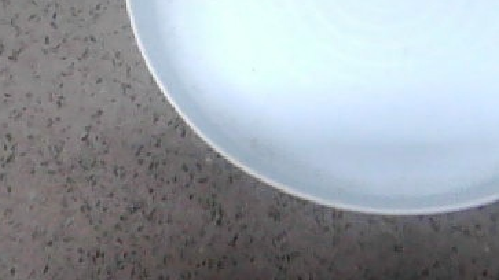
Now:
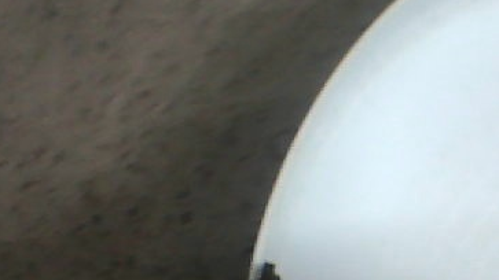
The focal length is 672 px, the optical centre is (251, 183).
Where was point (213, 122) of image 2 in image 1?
out of view
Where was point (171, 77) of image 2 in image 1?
out of view
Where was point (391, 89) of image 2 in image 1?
out of view
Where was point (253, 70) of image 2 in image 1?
out of view
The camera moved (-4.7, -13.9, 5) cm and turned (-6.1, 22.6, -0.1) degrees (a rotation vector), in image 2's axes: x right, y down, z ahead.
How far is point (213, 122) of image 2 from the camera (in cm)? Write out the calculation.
Same point in image 1: out of view, so can't triangulate
Depth by eye ≈ 19.0 cm
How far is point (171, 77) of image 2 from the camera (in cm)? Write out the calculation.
Same point in image 1: out of view, so can't triangulate
Depth by eye ≈ 18.7 cm
